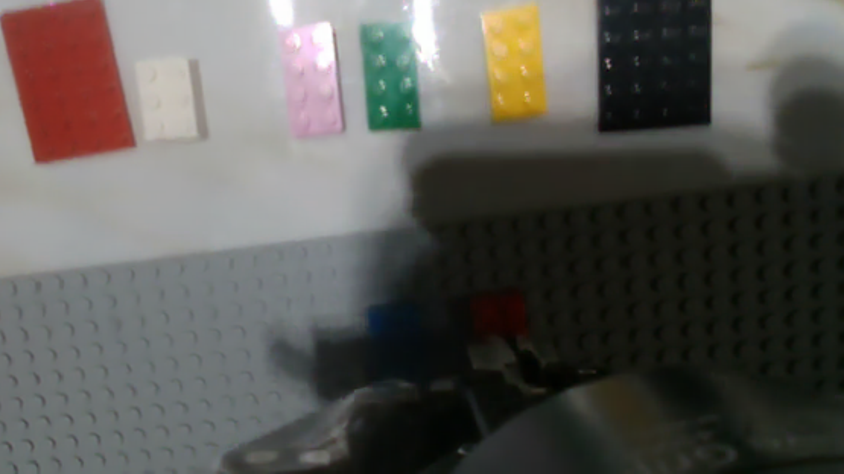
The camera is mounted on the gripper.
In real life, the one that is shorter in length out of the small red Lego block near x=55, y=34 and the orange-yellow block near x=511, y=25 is the orange-yellow block.
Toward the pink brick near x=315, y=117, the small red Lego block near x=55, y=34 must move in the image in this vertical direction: down.
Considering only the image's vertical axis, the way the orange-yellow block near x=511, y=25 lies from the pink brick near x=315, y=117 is up.
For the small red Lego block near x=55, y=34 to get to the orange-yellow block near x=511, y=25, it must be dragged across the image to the right.
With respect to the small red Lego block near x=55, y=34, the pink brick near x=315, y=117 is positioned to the right in the frame.
